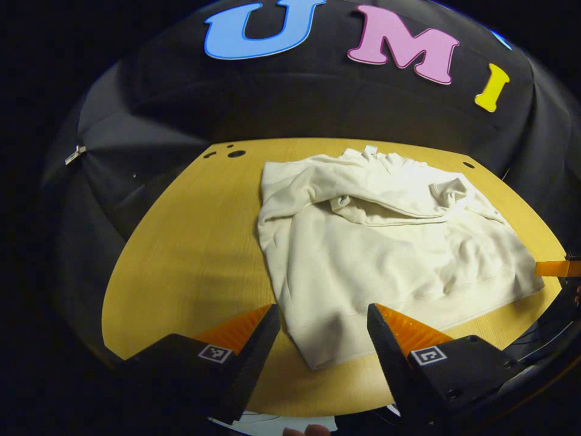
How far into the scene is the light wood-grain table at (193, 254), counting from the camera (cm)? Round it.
Close to 26 centimeters.

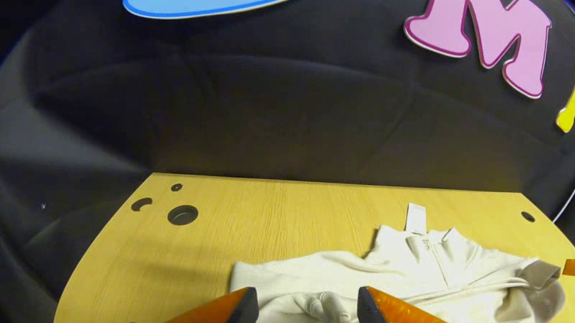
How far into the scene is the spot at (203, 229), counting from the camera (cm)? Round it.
Close to 32 centimeters.

